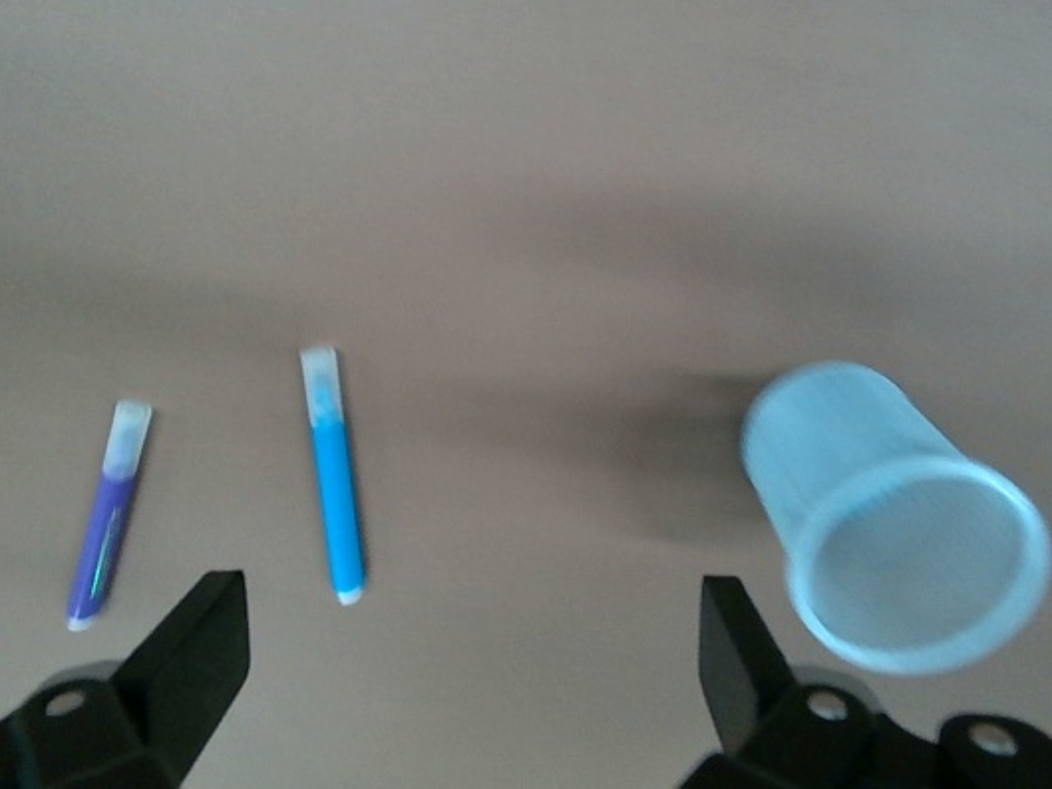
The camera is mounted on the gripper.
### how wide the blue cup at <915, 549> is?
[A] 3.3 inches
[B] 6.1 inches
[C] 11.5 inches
[A] 3.3 inches

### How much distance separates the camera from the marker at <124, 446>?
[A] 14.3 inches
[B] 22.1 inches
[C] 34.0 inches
[A] 14.3 inches

